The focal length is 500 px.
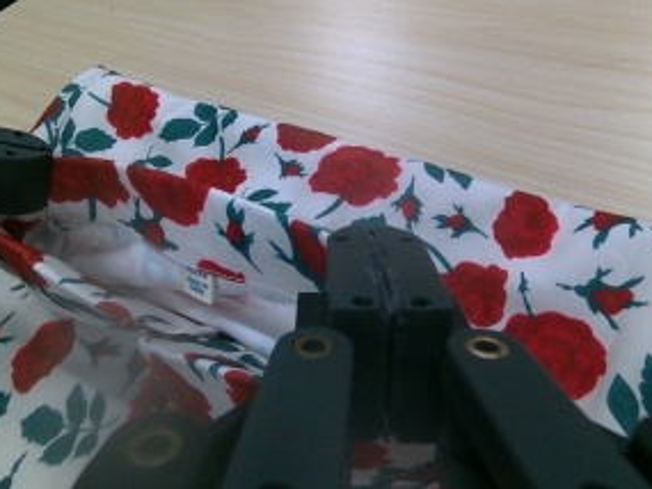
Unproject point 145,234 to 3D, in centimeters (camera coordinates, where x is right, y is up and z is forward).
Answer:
(-7.2, 0.4, 19.7)

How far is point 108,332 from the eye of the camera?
206 mm

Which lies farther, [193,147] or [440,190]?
[193,147]

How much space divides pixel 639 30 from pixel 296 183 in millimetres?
214

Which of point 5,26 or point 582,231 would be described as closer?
point 582,231

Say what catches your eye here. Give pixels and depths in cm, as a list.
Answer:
- cloth (550, 293): 17.4 cm

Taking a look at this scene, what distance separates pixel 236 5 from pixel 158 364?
0.292m

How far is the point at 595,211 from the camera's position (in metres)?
0.188

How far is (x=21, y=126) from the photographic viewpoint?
1.054 feet

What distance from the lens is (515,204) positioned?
0.196 meters

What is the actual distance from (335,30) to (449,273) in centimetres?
20.9

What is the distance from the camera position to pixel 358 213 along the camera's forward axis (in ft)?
0.701

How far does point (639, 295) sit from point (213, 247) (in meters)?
0.151

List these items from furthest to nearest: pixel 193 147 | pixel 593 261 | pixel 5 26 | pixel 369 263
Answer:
pixel 5 26 > pixel 193 147 > pixel 593 261 > pixel 369 263

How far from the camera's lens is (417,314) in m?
0.079

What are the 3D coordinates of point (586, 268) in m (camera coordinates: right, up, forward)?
(0.093, -0.008, 0.176)

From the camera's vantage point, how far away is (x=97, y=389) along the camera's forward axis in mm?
195

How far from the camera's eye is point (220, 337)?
19.0 centimetres
